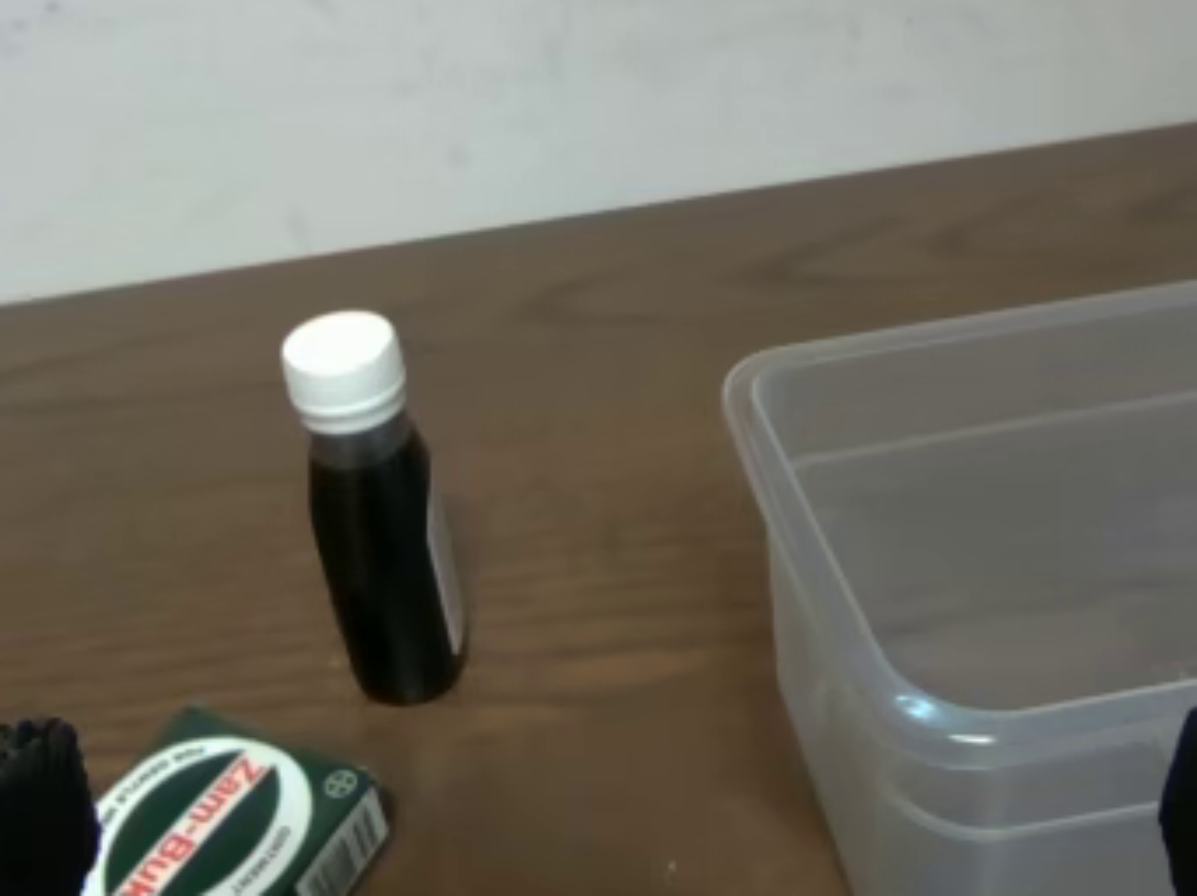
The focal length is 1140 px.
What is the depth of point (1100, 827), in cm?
22.1
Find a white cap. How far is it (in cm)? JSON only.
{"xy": [337, 351], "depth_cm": 29.8}
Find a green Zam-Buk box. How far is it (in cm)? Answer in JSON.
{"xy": [246, 827], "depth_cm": 27.9}
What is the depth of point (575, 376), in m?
0.491
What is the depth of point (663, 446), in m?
0.444
